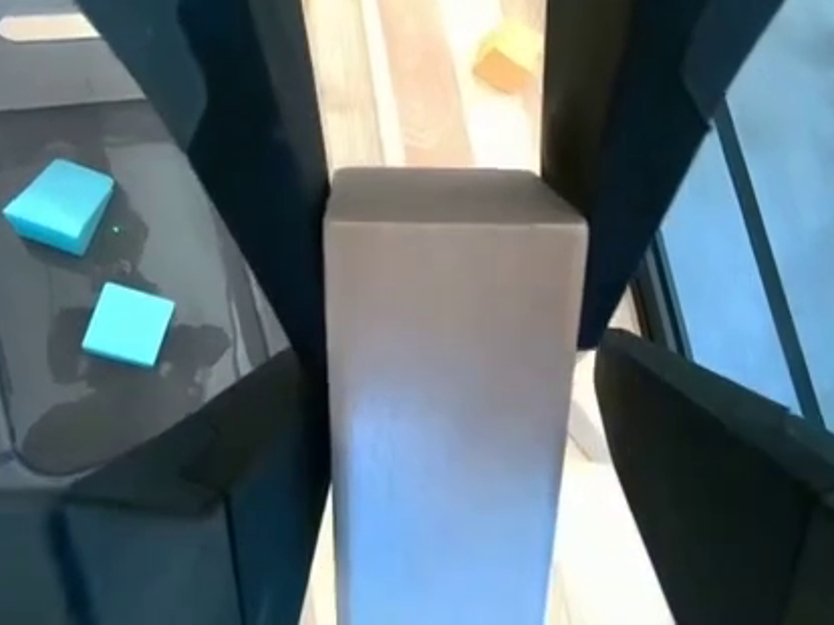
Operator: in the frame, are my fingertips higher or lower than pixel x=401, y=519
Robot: Higher.
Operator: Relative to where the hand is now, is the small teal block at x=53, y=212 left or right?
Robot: Left.
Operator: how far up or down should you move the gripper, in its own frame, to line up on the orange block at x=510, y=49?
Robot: 34 millimeters up.
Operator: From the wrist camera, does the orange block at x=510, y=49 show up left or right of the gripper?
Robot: Right.
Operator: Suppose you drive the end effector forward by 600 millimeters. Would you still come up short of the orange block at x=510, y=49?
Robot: Nope.
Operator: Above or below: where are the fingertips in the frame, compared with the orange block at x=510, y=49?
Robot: Below.
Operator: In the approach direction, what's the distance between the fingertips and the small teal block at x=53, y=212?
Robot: About 175 millimeters.
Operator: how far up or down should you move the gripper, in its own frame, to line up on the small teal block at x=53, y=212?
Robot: 25 millimeters down.
